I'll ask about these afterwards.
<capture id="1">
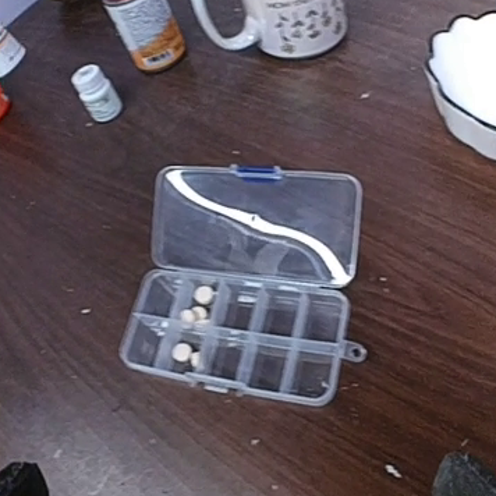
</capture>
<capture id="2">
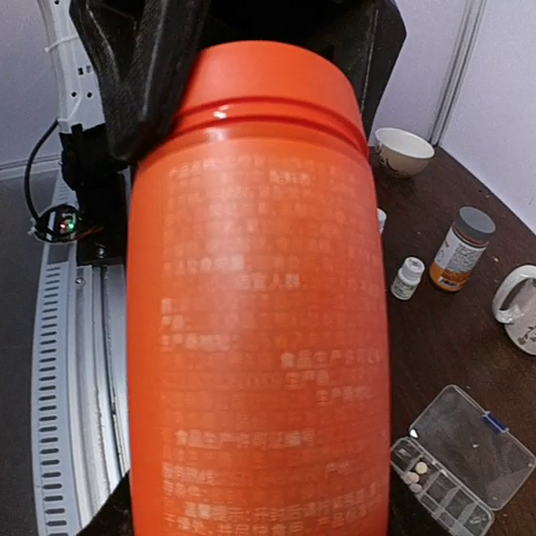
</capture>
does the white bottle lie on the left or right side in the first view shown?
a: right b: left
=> b: left
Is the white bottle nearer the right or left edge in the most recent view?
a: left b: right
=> b: right
